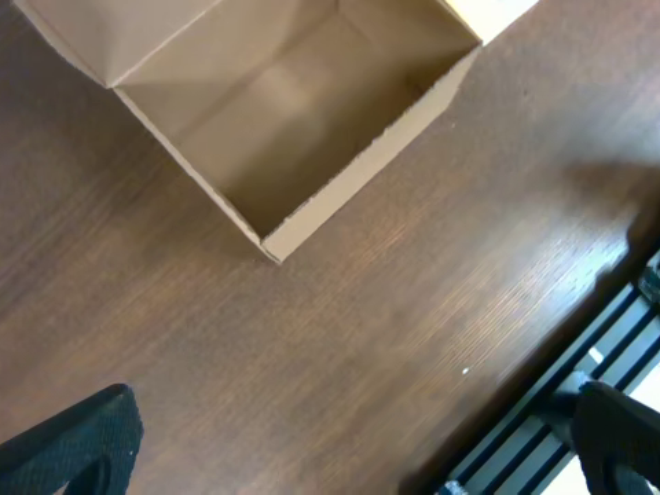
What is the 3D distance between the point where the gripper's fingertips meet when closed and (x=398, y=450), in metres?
0.28

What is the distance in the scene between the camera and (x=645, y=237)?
1.182 ft

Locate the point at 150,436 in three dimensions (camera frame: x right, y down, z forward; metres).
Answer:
(-0.136, 0.144, 0.348)

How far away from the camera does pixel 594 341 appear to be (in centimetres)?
33.3

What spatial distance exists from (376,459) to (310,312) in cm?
12.5

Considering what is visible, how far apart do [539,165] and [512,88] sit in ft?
0.24

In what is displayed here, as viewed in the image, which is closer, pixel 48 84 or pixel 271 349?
pixel 271 349

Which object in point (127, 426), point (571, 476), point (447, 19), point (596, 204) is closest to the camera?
point (127, 426)

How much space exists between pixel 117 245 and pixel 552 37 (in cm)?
41.1

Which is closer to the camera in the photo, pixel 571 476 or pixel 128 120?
pixel 571 476

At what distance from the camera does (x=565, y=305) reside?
0.35m

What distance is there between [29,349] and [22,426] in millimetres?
57

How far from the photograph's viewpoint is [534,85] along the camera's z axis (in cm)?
37.8

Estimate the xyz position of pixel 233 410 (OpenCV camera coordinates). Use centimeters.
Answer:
(-7.4, 12.6, 34.9)

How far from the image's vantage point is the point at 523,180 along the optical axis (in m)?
0.37

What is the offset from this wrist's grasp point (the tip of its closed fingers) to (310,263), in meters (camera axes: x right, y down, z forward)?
(-0.021, -0.021, 0.267)

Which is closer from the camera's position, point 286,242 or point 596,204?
point 286,242

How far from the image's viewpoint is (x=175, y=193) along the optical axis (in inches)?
14.58

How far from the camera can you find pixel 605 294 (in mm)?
355

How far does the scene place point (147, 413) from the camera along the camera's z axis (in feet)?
1.15

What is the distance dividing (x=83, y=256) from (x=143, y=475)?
0.17 metres

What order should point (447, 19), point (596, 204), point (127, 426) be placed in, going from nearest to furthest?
point (127, 426) < point (447, 19) < point (596, 204)

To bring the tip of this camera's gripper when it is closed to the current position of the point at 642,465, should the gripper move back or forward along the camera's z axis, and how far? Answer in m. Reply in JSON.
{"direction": "back", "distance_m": 0.025}

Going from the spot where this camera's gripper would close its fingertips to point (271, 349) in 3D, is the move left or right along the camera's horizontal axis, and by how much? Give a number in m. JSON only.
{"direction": "left", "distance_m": 0.051}

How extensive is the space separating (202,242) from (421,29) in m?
0.23

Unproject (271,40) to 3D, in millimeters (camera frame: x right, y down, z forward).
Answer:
(-45, -163, 355)

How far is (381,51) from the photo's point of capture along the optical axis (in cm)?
38.3
